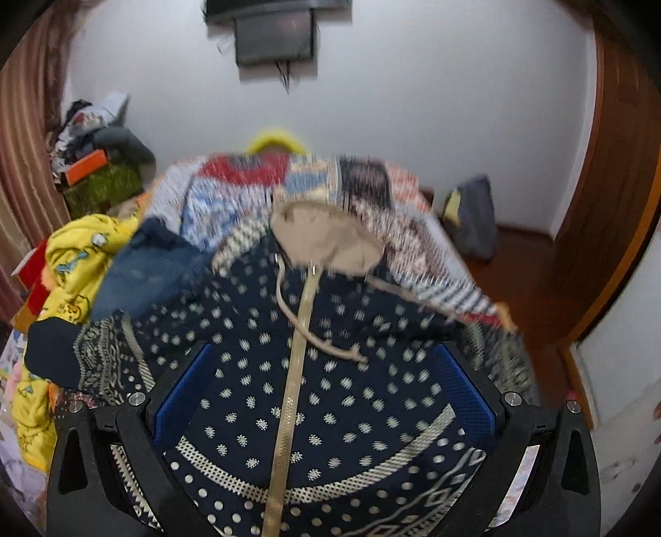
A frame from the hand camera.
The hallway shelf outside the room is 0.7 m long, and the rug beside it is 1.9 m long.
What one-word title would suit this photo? Laundry
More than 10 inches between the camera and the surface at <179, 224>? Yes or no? yes
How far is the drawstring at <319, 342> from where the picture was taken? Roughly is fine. 10 inches
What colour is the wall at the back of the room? Pale bluish white
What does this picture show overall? A gripper is positioned over a dark patterned hooded top spread out on a bed, with other clothes piled to the left.
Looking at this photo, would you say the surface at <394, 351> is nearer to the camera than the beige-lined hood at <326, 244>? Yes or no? yes
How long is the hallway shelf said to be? 0.7 m
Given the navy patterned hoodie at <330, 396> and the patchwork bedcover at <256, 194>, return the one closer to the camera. the navy patterned hoodie
